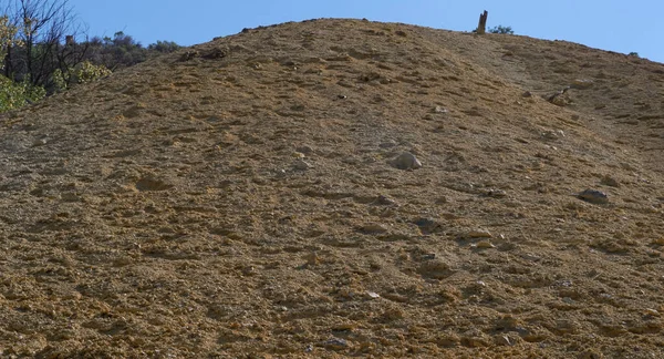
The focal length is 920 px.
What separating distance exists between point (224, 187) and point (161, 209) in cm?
47

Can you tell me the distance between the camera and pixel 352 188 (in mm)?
5215

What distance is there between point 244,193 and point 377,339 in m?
1.83

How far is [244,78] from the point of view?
751 centimetres

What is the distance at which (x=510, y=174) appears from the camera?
5668 millimetres

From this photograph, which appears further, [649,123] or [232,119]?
[649,123]

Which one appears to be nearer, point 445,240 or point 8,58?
point 445,240

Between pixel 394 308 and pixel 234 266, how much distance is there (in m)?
0.81

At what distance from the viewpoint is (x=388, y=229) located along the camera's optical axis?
4.62 m

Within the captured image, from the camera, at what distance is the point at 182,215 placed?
15.6 feet

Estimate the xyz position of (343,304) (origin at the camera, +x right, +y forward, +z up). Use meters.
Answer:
(0.05, 3.76, -0.51)

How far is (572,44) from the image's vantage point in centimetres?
1135

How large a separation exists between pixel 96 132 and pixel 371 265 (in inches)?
111

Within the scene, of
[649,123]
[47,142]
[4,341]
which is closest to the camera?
[4,341]

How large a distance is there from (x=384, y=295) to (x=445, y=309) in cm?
27

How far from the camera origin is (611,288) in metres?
4.00

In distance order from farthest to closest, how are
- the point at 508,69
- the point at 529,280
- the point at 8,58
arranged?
the point at 8,58
the point at 508,69
the point at 529,280

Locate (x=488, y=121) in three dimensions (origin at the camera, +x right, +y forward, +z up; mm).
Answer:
(1176, 6922, 436)

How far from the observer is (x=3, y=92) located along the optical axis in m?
10.2

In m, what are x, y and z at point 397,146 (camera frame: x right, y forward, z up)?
(0.43, 6.02, 0.21)

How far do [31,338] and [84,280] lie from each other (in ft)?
1.82

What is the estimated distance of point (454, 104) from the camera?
7.27 m

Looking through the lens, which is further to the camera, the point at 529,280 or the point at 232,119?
the point at 232,119
